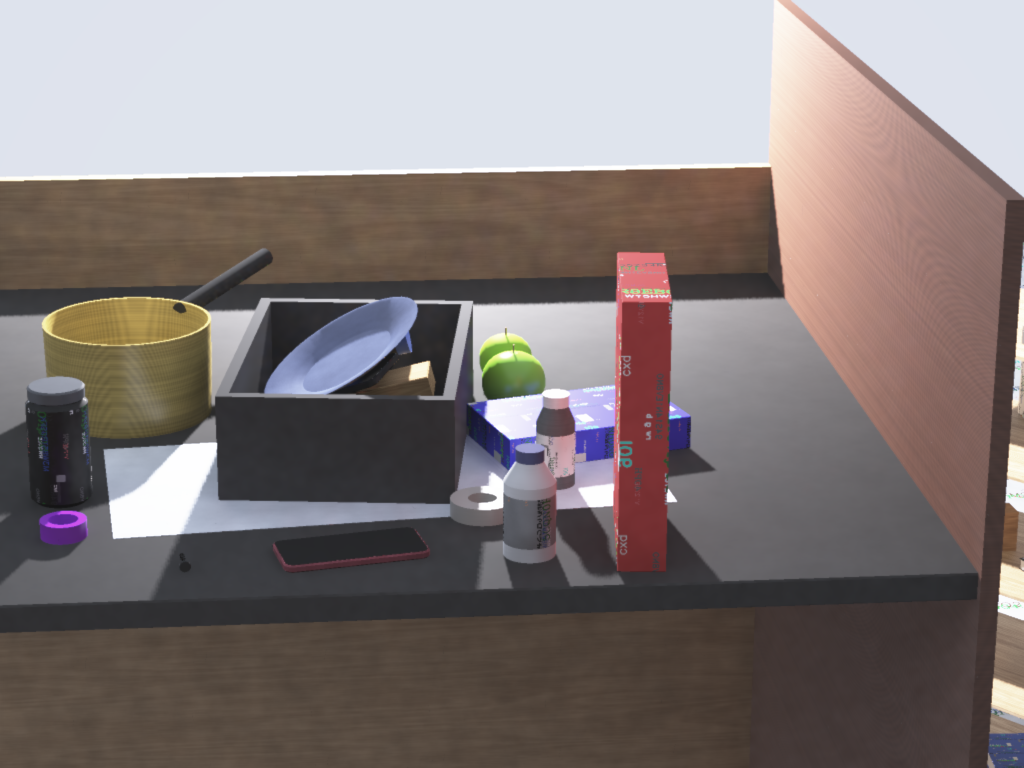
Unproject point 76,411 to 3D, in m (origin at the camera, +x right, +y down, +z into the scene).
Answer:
(-0.468, 0.030, 2.712)

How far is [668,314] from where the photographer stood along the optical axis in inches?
98.01

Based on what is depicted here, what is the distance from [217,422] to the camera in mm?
2738

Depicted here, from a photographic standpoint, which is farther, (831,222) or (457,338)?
(831,222)

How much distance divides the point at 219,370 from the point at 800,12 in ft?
3.079

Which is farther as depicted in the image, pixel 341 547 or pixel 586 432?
pixel 586 432

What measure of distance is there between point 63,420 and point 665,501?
66.0 centimetres

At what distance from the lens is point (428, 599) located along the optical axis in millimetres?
2528

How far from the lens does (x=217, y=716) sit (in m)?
3.790

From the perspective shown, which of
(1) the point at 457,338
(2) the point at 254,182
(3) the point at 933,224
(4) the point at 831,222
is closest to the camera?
(3) the point at 933,224

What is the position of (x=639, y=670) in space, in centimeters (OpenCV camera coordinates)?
(19.4, 43.5, 383.2)

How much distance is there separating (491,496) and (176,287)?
3.220 ft

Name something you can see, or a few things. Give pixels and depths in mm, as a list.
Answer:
- bottle (557, 436): 2780 mm
- jar (58, 442): 2712 mm

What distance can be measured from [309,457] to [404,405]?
121mm

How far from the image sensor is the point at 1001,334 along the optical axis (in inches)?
97.87

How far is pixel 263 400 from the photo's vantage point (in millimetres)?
2728

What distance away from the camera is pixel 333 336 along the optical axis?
2929 millimetres

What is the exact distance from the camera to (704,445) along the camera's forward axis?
2943 mm
